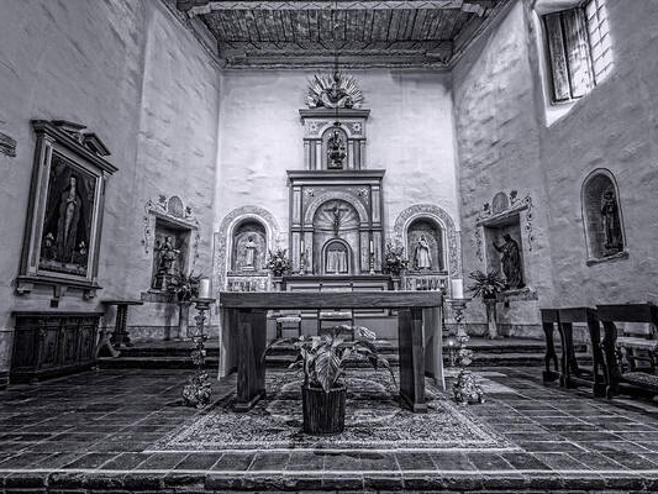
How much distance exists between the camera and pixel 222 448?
2.44m

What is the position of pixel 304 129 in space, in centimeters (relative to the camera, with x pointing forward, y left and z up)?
(1062, 66, 317)

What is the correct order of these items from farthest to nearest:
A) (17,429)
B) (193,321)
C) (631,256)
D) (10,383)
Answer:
(193,321), (631,256), (10,383), (17,429)

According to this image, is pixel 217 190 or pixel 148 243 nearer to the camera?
pixel 148 243

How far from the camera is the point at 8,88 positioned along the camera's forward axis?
4.75 m

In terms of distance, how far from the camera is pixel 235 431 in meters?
2.80

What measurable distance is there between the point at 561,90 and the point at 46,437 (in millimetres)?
8719

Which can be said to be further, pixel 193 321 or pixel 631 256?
pixel 193 321

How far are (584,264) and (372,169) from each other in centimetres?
536

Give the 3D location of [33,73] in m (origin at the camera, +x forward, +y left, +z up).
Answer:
(5.18, 3.80, 2.24)

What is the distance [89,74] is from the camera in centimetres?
635

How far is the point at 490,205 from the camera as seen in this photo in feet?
29.0

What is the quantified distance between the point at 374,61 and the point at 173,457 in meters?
11.0

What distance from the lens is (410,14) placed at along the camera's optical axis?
9952mm

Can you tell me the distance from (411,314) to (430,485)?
161 cm

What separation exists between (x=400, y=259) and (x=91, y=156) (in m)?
6.39

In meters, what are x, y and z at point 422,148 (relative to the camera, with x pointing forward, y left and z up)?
(10.43, -2.50, 2.61)

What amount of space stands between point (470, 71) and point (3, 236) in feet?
32.8

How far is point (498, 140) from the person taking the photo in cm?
868

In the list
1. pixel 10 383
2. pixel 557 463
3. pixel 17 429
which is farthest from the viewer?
pixel 10 383

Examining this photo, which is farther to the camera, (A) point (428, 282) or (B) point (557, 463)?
(A) point (428, 282)

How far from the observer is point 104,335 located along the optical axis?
6528mm

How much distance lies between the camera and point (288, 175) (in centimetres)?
1018
